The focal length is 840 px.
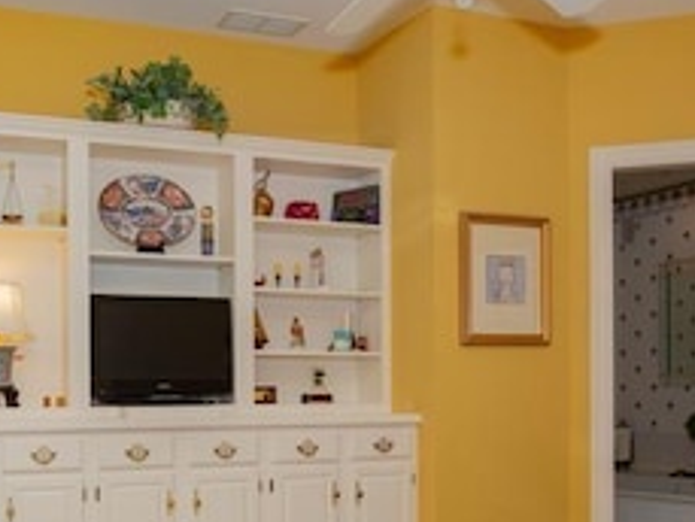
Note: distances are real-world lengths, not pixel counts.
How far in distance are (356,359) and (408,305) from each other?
0.46 m

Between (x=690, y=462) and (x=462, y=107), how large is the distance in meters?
3.84

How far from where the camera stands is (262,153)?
4.10m

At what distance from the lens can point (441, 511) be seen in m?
3.99

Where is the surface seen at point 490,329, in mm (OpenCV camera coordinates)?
(648, 357, 4209)

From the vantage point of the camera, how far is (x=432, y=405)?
406cm

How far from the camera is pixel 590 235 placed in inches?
177

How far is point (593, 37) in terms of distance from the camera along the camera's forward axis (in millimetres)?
4631

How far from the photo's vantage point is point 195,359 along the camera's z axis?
3749 millimetres

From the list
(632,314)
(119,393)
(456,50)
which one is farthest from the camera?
(632,314)

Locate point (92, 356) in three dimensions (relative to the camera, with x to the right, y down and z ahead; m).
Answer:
(-1.14, 0.42, 3.55)

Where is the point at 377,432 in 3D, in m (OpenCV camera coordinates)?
(0.12, 0.83, 4.01)

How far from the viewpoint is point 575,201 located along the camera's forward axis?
14.9 ft

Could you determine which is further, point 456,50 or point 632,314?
point 632,314

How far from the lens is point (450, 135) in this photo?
14.0ft

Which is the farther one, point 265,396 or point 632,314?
point 632,314

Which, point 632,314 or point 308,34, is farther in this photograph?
point 632,314

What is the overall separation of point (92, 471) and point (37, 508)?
273 mm

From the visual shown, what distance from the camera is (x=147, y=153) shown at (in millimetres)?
4002

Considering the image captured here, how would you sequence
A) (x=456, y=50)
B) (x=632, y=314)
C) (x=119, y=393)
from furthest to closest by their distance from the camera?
(x=632, y=314) → (x=456, y=50) → (x=119, y=393)

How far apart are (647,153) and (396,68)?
128 cm

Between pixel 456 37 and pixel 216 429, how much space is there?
2.17m

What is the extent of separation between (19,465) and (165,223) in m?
1.42
